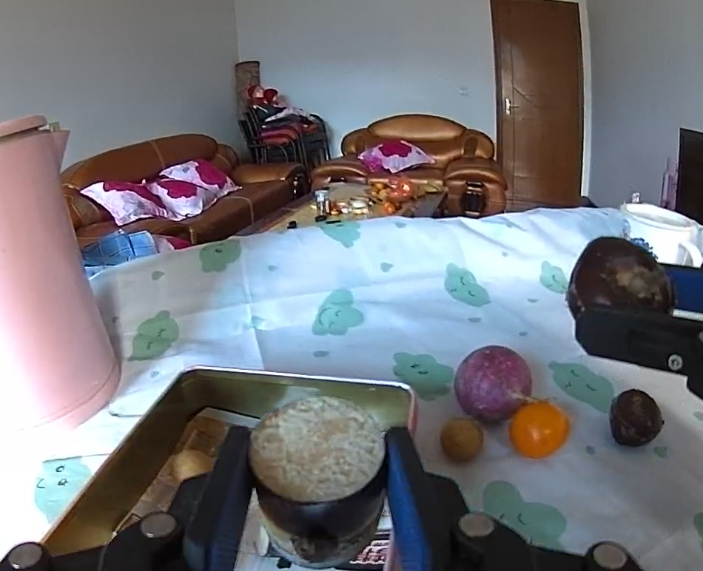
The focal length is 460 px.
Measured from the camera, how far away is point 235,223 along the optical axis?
2675 mm

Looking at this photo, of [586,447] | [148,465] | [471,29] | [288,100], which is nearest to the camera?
[148,465]

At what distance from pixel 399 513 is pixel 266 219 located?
2.800m

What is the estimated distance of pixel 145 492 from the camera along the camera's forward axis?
22.4 centimetres

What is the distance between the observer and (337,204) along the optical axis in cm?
220.3

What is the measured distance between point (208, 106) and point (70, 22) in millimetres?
1720

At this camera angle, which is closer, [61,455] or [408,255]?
[61,455]

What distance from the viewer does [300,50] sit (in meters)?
4.154

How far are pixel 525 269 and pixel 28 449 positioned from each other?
526 millimetres

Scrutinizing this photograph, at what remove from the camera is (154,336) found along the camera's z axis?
15.72 inches

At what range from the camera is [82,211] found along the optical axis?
214.5 cm

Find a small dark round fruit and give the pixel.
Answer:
(635,417)

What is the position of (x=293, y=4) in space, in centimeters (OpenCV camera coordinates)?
(-53.2, -289.5, 397.3)

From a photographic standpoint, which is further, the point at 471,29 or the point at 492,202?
the point at 471,29

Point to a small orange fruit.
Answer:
(539, 430)

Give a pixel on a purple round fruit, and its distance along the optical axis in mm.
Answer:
(492,391), 266 mm

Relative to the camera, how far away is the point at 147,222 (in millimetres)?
2108

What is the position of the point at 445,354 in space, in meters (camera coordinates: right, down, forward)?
(0.079, 0.056, 0.368)

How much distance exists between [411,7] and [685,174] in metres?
3.160

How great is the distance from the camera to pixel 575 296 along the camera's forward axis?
0.495 feet

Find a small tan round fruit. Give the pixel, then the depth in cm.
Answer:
(461, 439), 24.7 cm
